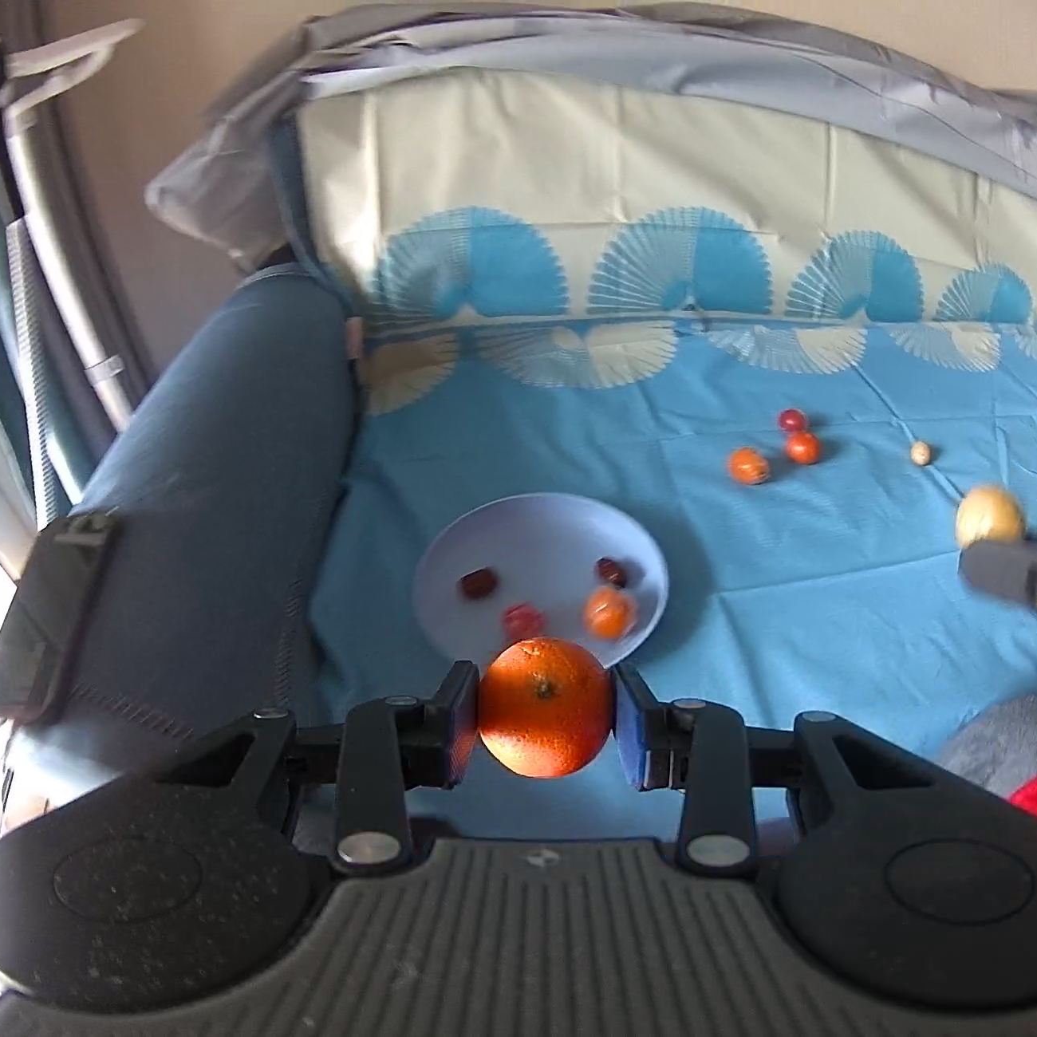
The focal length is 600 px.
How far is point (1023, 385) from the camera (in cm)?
68.7
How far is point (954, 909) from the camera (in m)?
0.04
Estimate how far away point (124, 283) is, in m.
0.80
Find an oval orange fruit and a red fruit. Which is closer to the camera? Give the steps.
Oval orange fruit: pixel (544, 707), depth: about 13.5 cm
Red fruit: pixel (792, 419), depth: about 61.5 cm
Compare the depths: 13.5 < 61.5
Answer: oval orange fruit
